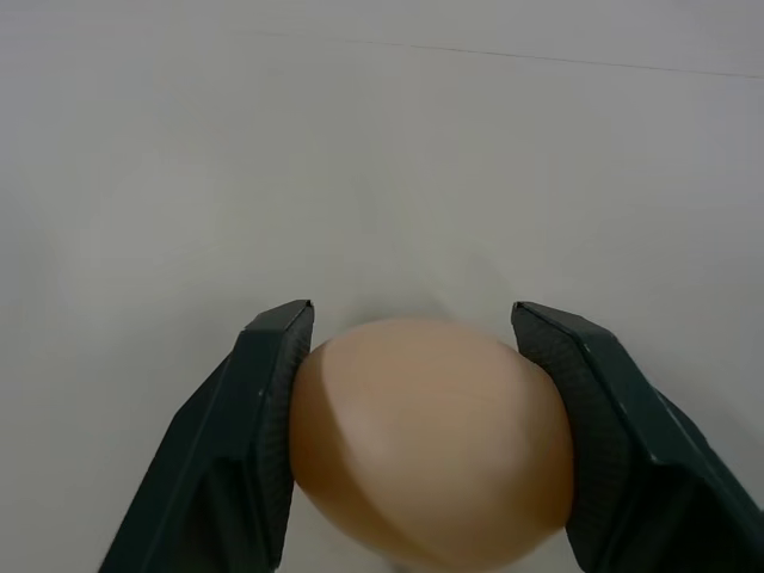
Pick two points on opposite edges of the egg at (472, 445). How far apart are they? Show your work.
Actual size ≈ 4.2 cm
Edge pixels: (290, 445), (571, 445)
Size in pixels = 571 − 290 = 281 px
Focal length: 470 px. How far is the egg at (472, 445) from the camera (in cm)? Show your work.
Depth = focal length × actual size / size in pixels = 470 × 4.2 / 281 = 7.0 cm
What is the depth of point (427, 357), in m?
0.075
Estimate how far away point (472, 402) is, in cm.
6.9
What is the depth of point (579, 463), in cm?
6.8
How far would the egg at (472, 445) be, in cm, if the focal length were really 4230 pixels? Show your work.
Depth = focal length × actual size / size in pixels = 4230 × 4.2 / 281 = 63.2 cm
